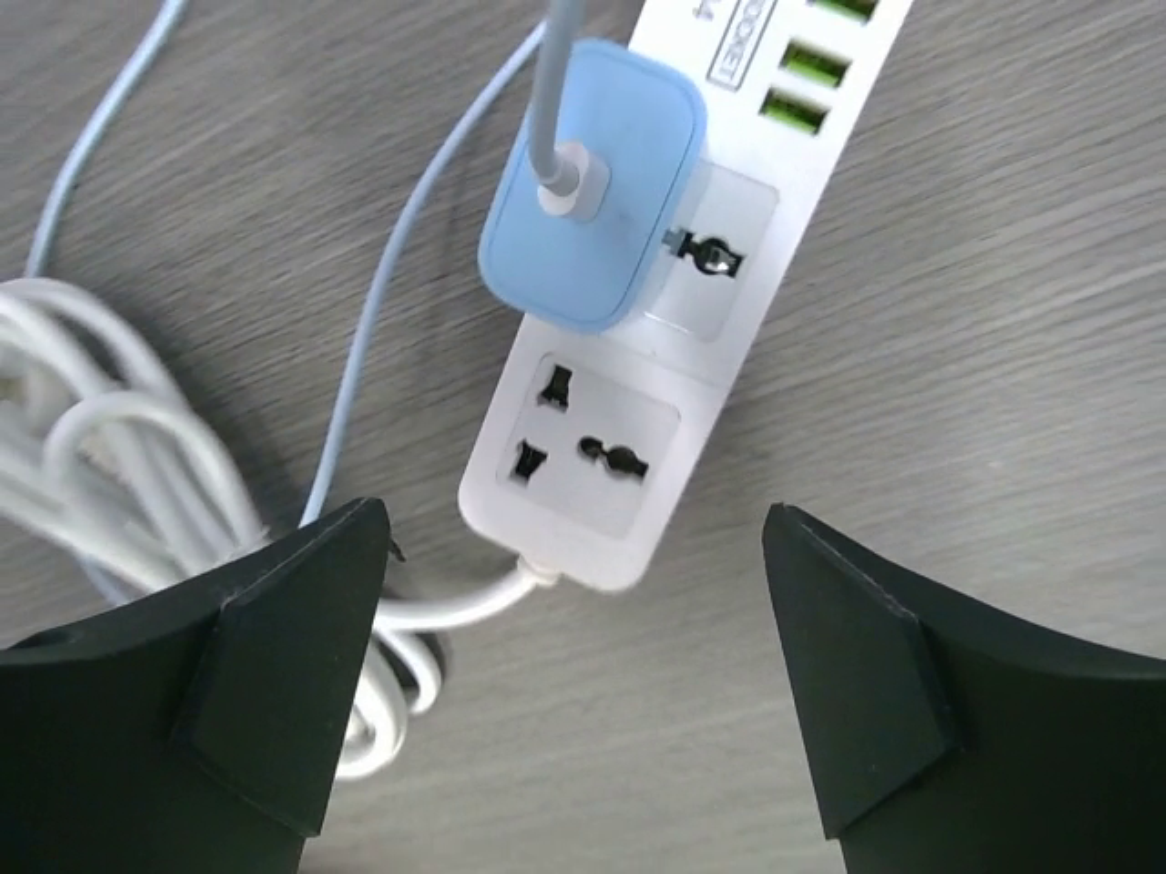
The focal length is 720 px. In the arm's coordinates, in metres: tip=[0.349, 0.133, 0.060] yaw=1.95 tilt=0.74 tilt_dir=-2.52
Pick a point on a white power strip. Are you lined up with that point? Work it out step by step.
White power strip: pixel (596, 426)
Going straight down, the gripper lands at: (588, 504)
Gap right in the image ≈ 0.002 m
Gap up in the image ≈ 0.019 m
Image right, in the arm's axes = (cos(yaw), sin(yaw)) = (cos(1.95), sin(1.95)) = (-0.370, 0.929)
Image up, in the arm's axes = (-sin(yaw), cos(yaw)) = (-0.929, -0.370)
Move = gap right · image right + gap up · image up = 0.002 · (-0.370, 0.929) + 0.019 · (-0.929, -0.370) = (-0.018, -0.005) m
New position = tip + move = (0.349, 0.133) + (-0.018, -0.005) = (0.331, 0.128) m
Distance to move = √((-0.018)² + (-0.005)²) = 0.019 m
Lined up (within 0.02 m)? 0.019 < 0.02, so yes
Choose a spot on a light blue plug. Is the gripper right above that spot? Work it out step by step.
Light blue plug: pixel (569, 272)
Going straight down, the gripper lands at: (588, 504)
Gap right in the image ≈ 0.006 m, ignoring height (the point only appears left of the landing spot because of the viewpoint)
Gap up in the image ≈ 0.049 m
Image right, in the arm's axes = (cos(yaw), sin(yaw)) = (cos(1.95), sin(1.95)) = (-0.370, 0.929)
Image up, in the arm's axes = (-sin(yaw), cos(yaw)) = (-0.929, -0.370)
Move = gap right · image right + gap up · image up = 0.006 · (-0.370, 0.929) + 0.049 · (-0.929, -0.370) = (-0.048, -0.013) m
New position = tip + move = (0.349, 0.133) + (-0.048, -0.013) = (0.301, 0.120) m
Distance to move = √((-0.048)² + (-0.013)²) = 0.050 m
Lined up (within 0.02 m)? 0.050 ≥ 0.02, so no
